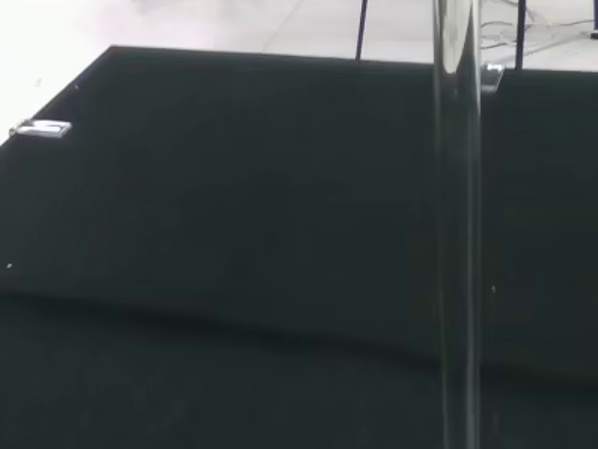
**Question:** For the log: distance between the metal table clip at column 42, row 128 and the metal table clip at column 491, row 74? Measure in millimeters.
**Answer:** 351 mm

